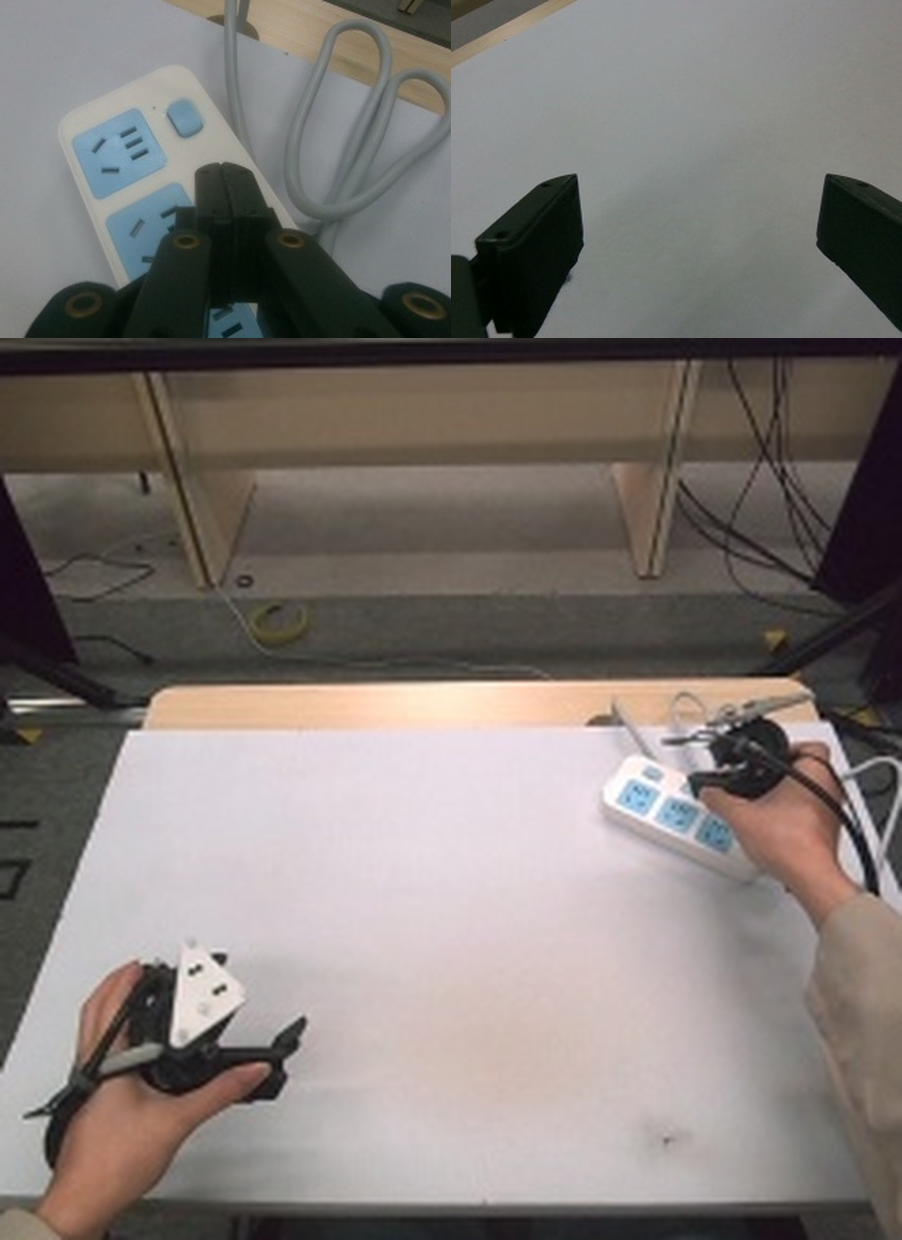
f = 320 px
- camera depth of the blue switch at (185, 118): 14.3 cm
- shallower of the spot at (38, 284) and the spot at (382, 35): the spot at (38, 284)
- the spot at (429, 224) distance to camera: 17.9 cm
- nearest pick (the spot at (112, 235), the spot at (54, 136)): the spot at (112, 235)
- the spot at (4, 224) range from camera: 14.3 cm
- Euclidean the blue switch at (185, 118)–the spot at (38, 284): 10.0 cm
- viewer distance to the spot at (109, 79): 18.9 cm
